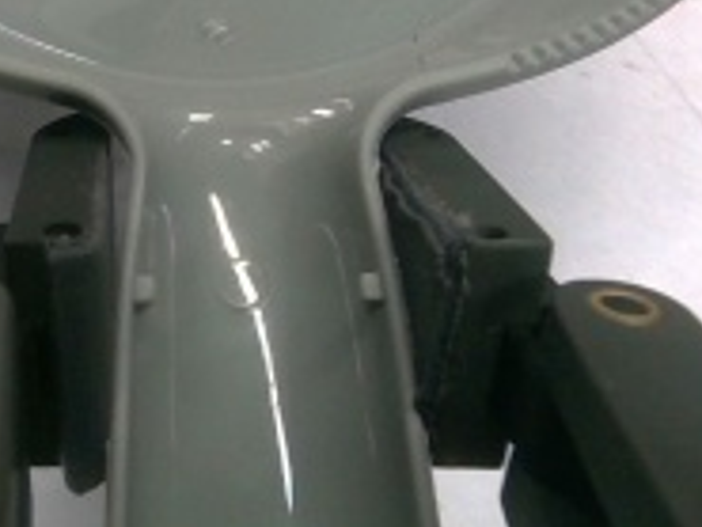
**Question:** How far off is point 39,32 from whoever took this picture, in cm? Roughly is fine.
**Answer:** Somewhere near 12 centimeters.

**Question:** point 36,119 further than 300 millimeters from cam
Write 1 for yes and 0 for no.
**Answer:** 0

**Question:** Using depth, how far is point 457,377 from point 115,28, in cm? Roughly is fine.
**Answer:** Looks like 8 centimeters.

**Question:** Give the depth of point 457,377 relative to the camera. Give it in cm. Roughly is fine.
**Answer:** 8 centimeters or so.

